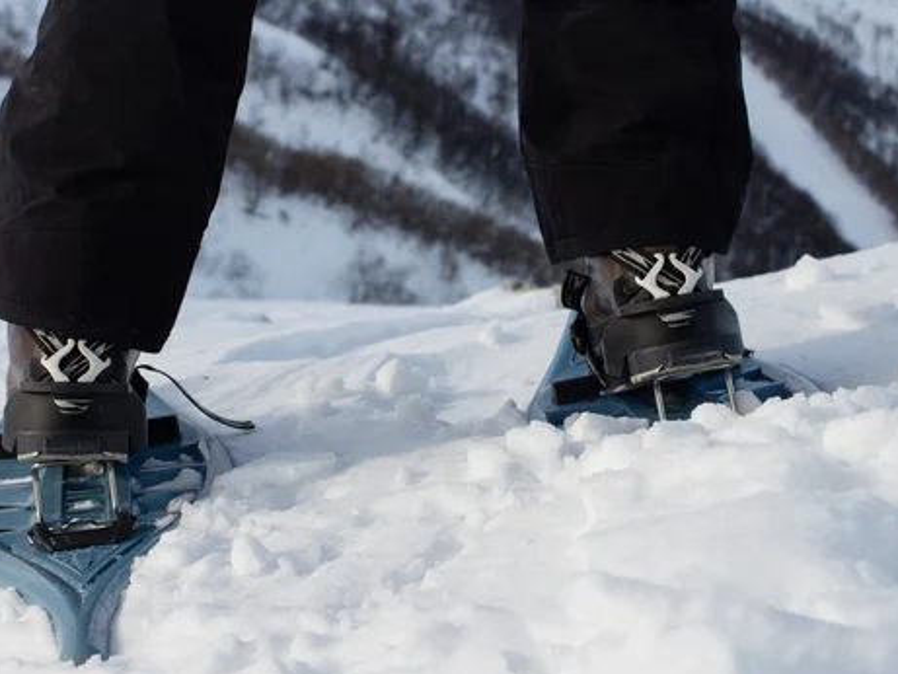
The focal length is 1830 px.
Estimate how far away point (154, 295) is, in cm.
135.0
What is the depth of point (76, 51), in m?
1.31
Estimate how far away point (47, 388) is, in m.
1.36
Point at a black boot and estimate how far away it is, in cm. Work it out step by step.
Location: (651, 318)
Edges: (561, 300), (741, 336)
Apparent size = √((741 − 561)² + (336 − 300)²) = 184 px
True size ≈ 14.0 cm
Distance from the camera = focal length × true size / apparent size = 1830 × 14.0 / 184 = 139.2 cm
